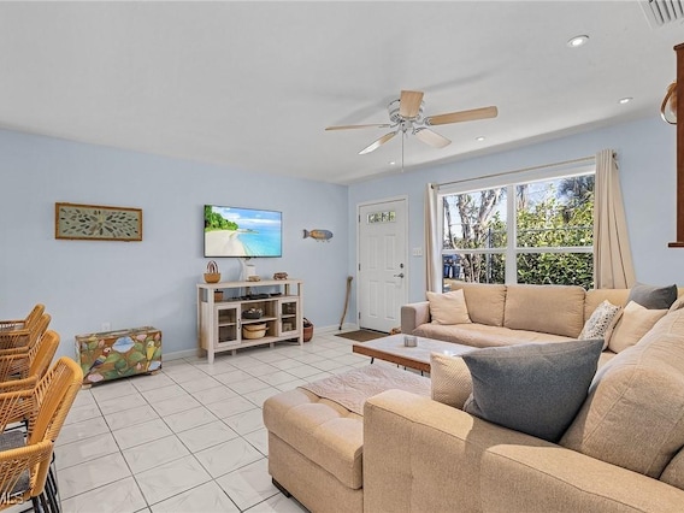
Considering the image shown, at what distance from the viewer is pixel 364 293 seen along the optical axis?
5.94m

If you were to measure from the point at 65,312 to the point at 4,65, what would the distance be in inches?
90.9

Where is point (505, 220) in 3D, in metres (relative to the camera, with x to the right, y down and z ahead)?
(1.94, -0.42, 4.46)

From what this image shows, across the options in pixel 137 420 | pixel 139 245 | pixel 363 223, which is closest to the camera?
pixel 137 420

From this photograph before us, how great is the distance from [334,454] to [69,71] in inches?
106

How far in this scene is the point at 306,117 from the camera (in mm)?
3100

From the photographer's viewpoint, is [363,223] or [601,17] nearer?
[601,17]

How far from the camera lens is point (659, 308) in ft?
9.06

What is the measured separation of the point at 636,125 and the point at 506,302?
1.97 m

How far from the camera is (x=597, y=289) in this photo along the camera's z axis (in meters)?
3.53

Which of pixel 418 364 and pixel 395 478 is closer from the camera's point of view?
pixel 395 478

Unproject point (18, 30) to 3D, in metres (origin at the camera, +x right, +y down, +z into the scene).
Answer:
(-1.68, -1.17, 1.83)

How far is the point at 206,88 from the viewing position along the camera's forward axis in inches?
99.8

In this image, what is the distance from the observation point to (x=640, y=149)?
3.40 meters

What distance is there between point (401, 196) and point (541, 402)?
448cm

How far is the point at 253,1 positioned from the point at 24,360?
219 cm

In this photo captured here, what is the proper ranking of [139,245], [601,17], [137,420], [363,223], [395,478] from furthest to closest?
[363,223] > [139,245] > [137,420] > [601,17] > [395,478]

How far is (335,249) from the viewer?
236 inches

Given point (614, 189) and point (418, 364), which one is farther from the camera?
point (614, 189)

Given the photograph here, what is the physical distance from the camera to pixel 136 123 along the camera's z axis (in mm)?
3160

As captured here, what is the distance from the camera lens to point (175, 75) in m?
2.34

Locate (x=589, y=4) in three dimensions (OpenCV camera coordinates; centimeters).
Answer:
(116, -119, 178)

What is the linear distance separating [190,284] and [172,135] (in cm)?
178
